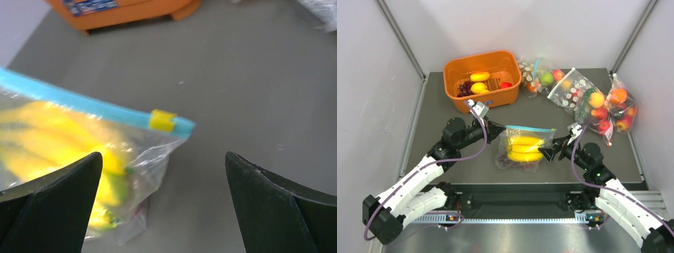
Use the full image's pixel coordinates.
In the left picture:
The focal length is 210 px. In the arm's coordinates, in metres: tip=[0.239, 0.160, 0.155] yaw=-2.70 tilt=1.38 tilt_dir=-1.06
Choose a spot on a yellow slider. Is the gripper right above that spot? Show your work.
Yellow slider: pixel (162, 120)
Where the gripper would land: (203, 192)
Error right in the image ~ 0.020 m, after correcting for the viewing angle (in raw pixels, the point is left of the landing spot)
Error up in the image ~ -0.002 m
Image right, in the arm's axes = (cos(yaw), sin(yaw)) = (cos(-2.70), sin(-2.70)) = (-0.904, -0.427)
Image up, in the arm's axes = (-sin(yaw), cos(yaw)) = (0.427, -0.904)
Move = error right * image right + error up * image up = 0.020 * (-0.904, -0.427) + (-0.002) * (0.427, -0.904) = (-0.019, -0.007) m
Goal = tip + move = (0.239, 0.160) + (-0.019, -0.007) = (0.220, 0.153) m
Length of the move = sqrt((-0.019)**2 + (-0.007)**2) = 0.02025 m
Lined up (within 0.02 m)? 0.02025 >= 0.02, so no
